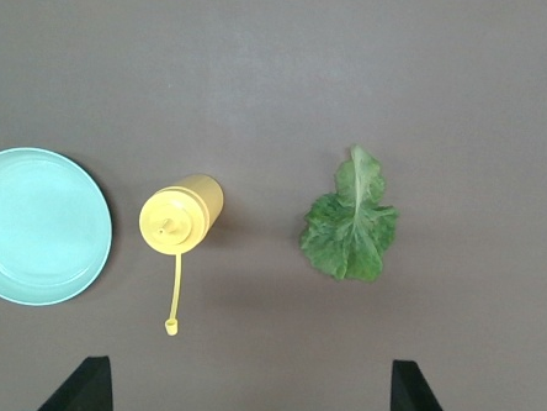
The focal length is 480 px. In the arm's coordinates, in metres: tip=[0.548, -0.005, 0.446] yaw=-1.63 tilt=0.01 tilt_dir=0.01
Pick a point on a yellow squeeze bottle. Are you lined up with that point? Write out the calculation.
Yellow squeeze bottle: pixel (179, 215)
Spot straight below the gripper: (276, 208)
Offset right in the image: about -0.086 m
Offset up in the image: about 0.017 m
Image right, in the arm's axes = (cos(yaw), sin(yaw)) = (cos(-1.63), sin(-1.63)) = (-0.059, -0.998)
Image up, in the arm's axes = (-sin(yaw), cos(yaw)) = (0.998, -0.059)
Move = offset right * image right + offset up * image up = -0.086 * (-0.059, -0.998) + 0.017 * (0.998, -0.059) = (0.022, 0.085) m
Goal = tip + move = (0.548, -0.005) + (0.022, 0.085) = (0.570, 0.080) m
Distance to move = sqrt(0.022^2 + 0.085^2) = 0.088 m
Lined up (within 0.02 m)? 0.088 >= 0.02, so no
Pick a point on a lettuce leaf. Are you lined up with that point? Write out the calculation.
Lettuce leaf: pixel (346, 238)
Spot straight below the gripper: (276, 208)
Offset right in the image: about 0.087 m
Offset up in the image: about -0.036 m
Image right, in the arm's axes = (cos(yaw), sin(yaw)) = (cos(-1.63), sin(-1.63)) = (-0.059, -0.998)
Image up, in the arm's axes = (-sin(yaw), cos(yaw)) = (0.998, -0.059)
Move = offset right * image right + offset up * image up = 0.087 * (-0.059, -0.998) + (-0.036) * (0.998, -0.059) = (-0.041, -0.085) m
Goal = tip + move = (0.548, -0.005) + (-0.041, -0.085) = (0.507, -0.090) m
Distance to move = sqrt((-0.041)^2 + (-0.085)^2) = 0.094 m
Lined up (within 0.02 m)? 0.094 >= 0.02, so no
